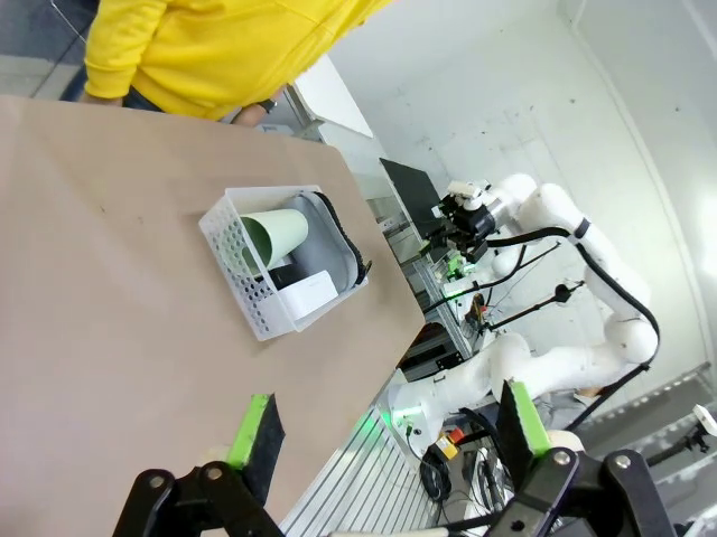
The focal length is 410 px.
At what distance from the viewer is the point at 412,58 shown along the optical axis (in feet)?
8.393

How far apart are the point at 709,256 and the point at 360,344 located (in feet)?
9.319

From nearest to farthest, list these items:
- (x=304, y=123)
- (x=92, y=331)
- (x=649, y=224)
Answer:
1. (x=92, y=331)
2. (x=304, y=123)
3. (x=649, y=224)

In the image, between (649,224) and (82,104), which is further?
(649,224)

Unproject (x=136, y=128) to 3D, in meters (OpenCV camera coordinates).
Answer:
(-0.321, -0.212, 0.501)

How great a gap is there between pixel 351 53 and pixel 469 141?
1.074m

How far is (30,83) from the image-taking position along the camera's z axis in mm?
1188

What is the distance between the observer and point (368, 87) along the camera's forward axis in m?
2.742

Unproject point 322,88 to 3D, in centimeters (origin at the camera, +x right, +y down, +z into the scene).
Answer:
(-13.1, -67.3, 136.6)

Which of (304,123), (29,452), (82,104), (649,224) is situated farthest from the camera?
(649,224)

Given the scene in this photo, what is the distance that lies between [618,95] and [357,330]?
107.23 inches

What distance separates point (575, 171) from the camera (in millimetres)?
2530

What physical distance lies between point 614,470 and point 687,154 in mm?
2905

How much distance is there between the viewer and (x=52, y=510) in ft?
0.733

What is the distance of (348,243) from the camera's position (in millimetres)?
696

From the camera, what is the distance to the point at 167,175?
52.7cm

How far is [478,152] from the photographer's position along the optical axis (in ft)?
9.128

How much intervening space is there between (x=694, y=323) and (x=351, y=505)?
3064 millimetres

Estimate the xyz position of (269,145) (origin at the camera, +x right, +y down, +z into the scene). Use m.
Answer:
(-0.192, -0.278, 0.834)

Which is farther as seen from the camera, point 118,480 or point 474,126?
point 474,126

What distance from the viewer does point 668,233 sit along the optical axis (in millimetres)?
2327

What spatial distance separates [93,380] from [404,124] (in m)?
2.943

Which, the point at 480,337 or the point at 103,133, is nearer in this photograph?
the point at 103,133
